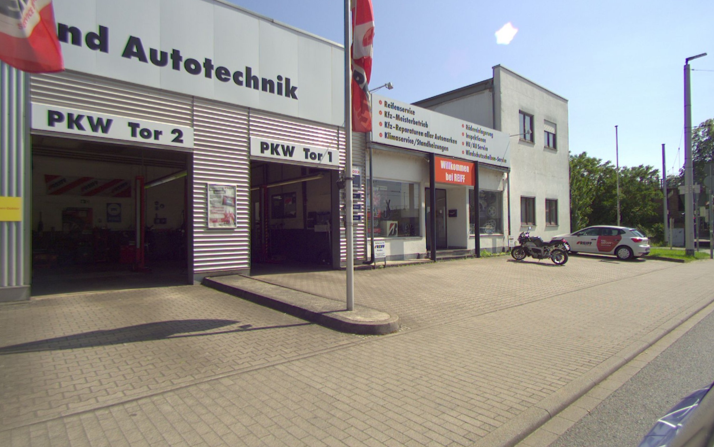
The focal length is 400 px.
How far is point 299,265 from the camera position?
46.8 ft

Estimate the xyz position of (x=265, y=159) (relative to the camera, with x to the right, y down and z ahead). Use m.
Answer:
(-2.43, -1.63, 10.58)

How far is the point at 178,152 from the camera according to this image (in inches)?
368

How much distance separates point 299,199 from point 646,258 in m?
15.7

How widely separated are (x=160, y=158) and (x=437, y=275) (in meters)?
12.8

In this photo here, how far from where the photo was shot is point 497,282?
1021 cm

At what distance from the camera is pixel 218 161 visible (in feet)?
31.9

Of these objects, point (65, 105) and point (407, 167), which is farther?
point (407, 167)

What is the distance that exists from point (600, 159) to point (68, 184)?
46841 mm

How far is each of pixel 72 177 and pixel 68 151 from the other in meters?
0.94

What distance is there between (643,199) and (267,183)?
1612 inches

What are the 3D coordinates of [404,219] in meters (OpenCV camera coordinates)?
(1.85, -0.16, 15.69)

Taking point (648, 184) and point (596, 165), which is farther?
point (596, 165)

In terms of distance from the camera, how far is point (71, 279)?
10602 mm

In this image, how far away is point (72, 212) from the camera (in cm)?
1526

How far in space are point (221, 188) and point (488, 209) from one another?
44.0ft

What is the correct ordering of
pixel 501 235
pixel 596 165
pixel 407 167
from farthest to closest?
pixel 596 165 > pixel 501 235 > pixel 407 167

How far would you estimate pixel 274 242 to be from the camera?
1722 cm

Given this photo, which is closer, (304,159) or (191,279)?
(191,279)

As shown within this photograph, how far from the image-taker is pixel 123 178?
16467 mm

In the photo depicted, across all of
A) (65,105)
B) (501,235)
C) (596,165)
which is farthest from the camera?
(596,165)

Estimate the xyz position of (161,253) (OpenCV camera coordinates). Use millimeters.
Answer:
(-8554, 1274, 17430)

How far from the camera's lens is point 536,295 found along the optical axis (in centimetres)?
863
